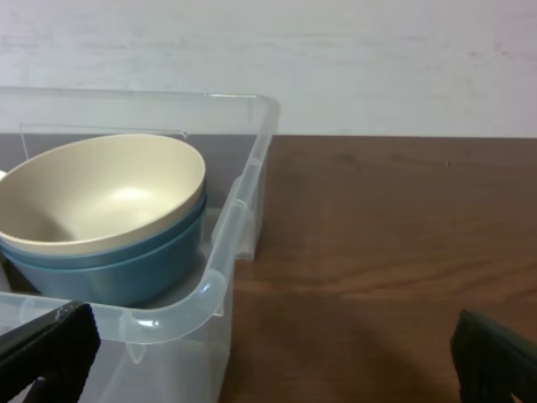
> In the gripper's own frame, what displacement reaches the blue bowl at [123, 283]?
Left: 10.3 centimetres, down: 9.1 centimetres, forward: 14.1 centimetres.
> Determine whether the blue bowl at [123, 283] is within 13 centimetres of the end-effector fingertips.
No.
